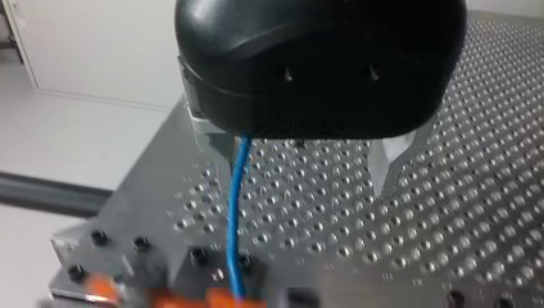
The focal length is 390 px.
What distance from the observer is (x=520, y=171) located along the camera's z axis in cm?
37.3

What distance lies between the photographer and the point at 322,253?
0.919ft

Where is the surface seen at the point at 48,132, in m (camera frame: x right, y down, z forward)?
(-0.846, -0.111, 1.461)

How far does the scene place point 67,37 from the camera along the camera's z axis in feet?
4.81

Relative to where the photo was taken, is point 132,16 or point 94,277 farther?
point 132,16

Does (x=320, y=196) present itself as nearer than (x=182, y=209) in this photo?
No

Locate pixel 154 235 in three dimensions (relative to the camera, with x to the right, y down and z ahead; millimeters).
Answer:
(-86, 52, 280)

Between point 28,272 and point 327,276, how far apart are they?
1.05m

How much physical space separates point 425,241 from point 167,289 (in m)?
0.19

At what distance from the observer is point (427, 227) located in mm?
307

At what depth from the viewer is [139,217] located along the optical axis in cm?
29.3

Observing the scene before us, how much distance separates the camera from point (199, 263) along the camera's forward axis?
0.26m

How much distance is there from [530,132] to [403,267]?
0.26 m

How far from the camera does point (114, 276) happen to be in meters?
0.25

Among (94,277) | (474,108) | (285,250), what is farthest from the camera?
(474,108)

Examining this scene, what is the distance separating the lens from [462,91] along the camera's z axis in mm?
492

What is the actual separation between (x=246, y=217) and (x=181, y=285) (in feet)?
0.25
